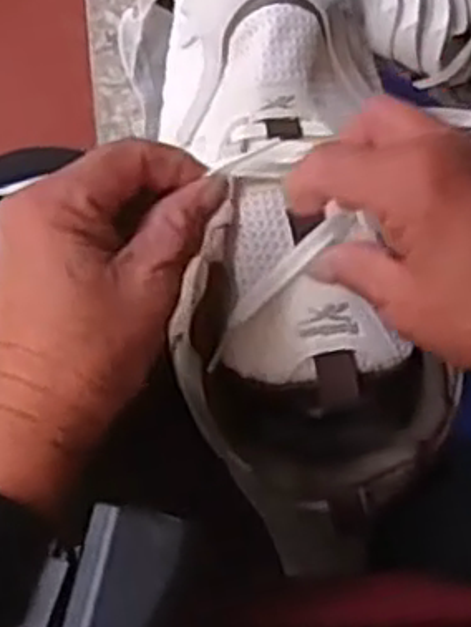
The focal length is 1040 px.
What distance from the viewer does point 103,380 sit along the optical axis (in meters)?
0.344

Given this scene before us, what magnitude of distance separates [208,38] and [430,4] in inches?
17.98

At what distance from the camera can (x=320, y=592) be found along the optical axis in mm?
445

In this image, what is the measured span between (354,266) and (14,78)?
62.1 centimetres

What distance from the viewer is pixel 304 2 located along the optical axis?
0.460 m

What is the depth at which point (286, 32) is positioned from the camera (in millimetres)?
451

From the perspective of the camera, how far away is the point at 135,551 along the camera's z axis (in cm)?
32.8

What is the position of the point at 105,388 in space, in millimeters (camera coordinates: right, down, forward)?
(-43, 24, 345)

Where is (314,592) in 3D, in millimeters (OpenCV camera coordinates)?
(32, 113, 447)

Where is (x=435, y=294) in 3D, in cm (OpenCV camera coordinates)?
(6.5, -0.7, 34.4)

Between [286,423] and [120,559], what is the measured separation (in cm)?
13.4

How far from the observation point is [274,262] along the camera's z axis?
0.428 m

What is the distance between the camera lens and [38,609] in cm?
32.7

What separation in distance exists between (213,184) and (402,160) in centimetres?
7.4

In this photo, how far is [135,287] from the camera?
1.145 ft

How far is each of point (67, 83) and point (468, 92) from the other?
36.7cm

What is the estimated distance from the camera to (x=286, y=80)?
450 millimetres

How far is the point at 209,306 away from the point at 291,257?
0.125ft
